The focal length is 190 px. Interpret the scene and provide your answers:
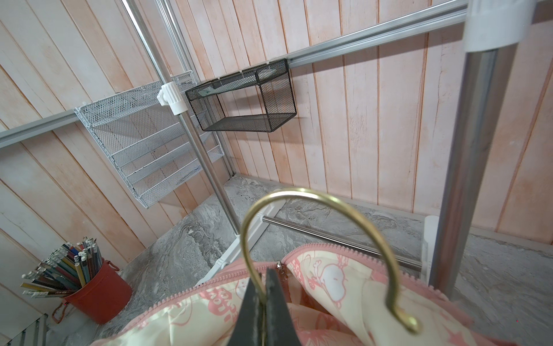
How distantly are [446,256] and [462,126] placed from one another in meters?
0.137

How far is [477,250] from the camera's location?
0.353 meters

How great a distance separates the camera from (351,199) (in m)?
0.558

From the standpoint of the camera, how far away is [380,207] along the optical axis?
493 mm

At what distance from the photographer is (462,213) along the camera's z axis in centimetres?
17.6

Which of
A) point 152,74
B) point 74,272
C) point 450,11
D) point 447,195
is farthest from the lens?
point 152,74

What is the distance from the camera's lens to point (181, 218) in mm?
812

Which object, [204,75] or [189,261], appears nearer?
[189,261]

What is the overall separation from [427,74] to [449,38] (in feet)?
0.179

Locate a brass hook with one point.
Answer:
(299,192)

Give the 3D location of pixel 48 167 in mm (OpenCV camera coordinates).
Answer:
(-591, -7, 526)

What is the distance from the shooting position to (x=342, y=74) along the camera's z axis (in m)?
0.436

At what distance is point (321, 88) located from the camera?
0.481 meters

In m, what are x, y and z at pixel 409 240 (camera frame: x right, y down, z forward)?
(0.303, 0.135, 0.403)

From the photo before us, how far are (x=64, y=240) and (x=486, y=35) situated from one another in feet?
2.934

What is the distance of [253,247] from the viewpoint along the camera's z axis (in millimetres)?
508

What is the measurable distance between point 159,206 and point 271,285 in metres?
0.781

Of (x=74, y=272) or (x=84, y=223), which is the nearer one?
(x=74, y=272)
